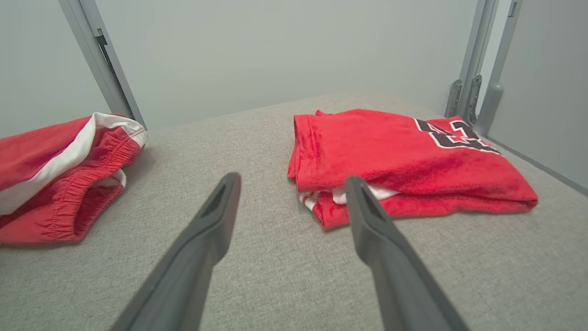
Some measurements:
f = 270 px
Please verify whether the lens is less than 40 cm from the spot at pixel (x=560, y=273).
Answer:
Yes
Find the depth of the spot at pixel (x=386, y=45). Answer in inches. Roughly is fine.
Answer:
29 in
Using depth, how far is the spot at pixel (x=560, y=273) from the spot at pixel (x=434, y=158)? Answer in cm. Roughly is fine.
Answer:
12 cm
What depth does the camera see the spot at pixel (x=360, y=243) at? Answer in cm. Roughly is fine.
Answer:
8 cm
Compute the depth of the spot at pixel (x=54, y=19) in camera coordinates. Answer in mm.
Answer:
544 mm
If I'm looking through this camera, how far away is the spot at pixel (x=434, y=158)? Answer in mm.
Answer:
233 mm
